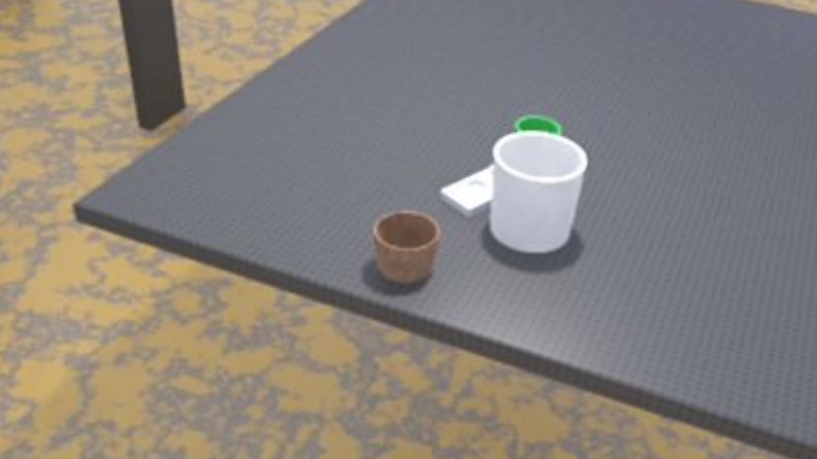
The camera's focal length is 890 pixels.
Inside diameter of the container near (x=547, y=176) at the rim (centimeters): 10.1
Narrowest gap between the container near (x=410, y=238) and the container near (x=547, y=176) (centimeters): 8.5
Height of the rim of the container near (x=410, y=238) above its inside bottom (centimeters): 4.7
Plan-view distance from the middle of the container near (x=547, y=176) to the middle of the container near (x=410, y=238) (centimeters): 17.4
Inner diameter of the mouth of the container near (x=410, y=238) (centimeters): 6.9
